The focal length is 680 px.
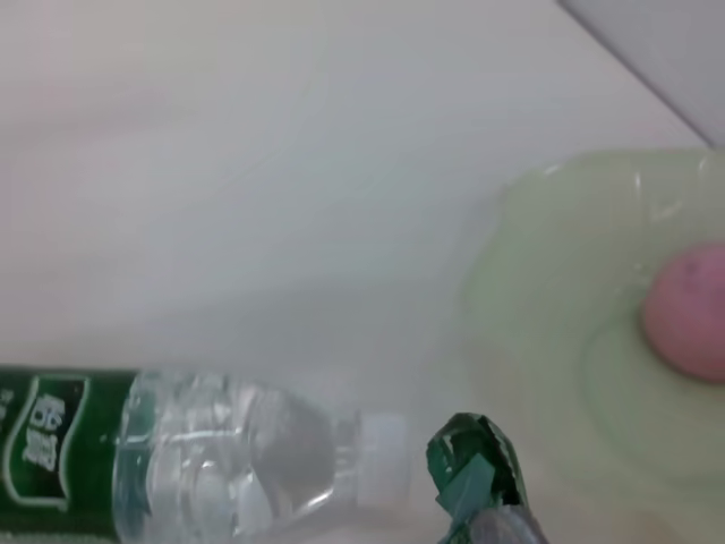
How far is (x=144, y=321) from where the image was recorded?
313 millimetres

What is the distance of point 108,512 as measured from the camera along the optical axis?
212 millimetres

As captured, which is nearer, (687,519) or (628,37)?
(687,519)

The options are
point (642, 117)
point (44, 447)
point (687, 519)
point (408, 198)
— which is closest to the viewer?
point (44, 447)

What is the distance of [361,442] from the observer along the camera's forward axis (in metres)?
0.23

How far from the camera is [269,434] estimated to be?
0.749 feet

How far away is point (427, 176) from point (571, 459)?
0.593 ft

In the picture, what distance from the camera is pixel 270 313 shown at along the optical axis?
12.66 inches

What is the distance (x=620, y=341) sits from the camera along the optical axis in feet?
1.06

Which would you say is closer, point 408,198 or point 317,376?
point 317,376

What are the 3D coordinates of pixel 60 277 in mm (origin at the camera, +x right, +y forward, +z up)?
(-146, 327, -2)

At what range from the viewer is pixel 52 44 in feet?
1.49

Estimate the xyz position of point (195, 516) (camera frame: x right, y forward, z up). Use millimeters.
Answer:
(-55, 218, -76)

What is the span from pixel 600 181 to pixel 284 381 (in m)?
0.18

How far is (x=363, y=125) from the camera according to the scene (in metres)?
0.42

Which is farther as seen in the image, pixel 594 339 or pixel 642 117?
pixel 642 117

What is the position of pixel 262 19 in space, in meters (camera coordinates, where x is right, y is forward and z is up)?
(-0.077, 0.495, 0.182)

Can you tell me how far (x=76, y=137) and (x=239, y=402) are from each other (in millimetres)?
238

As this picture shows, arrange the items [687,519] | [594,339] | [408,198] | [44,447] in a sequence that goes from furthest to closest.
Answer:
1. [408,198]
2. [594,339]
3. [687,519]
4. [44,447]

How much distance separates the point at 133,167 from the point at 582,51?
1.063 feet

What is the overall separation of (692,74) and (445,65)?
0.16 m

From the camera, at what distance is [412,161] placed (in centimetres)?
40.4

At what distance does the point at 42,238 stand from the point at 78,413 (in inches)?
6.10
